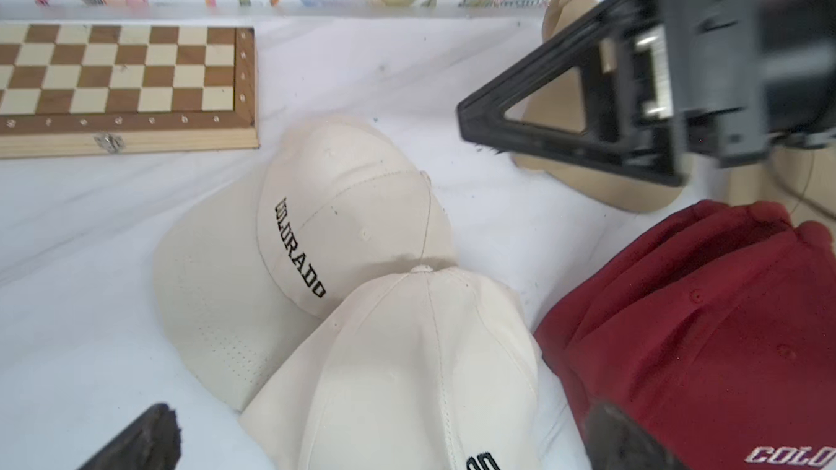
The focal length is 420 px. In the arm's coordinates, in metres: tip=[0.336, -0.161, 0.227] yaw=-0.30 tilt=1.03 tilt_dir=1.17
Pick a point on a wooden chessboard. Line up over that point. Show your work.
Wooden chessboard: at (54, 88)
Spot straight below the gripper: (338, 452)
Offset right in the image ≈ -0.247 m
Offset up in the image ≈ 0.243 m
Image right, in the arm's axes = (cos(yaw), sin(yaw)) = (cos(-0.30), sin(-0.30)) = (0.955, -0.296)
Image up, in the arm's axes = (-sin(yaw), cos(yaw)) = (0.296, 0.955)
Move = offset right × image right + offset up × image up = -0.247 × (0.955, -0.296) + 0.243 × (0.296, 0.955) = (-0.164, 0.305) m
Goal = tip + move = (0.336, -0.161) + (-0.164, 0.305) = (0.172, 0.144) m
Distance to move = √((-0.164)² + 0.305²) = 0.346 m
Lined up already (within 0.02 m)? 0.346 ≥ 0.02, so no
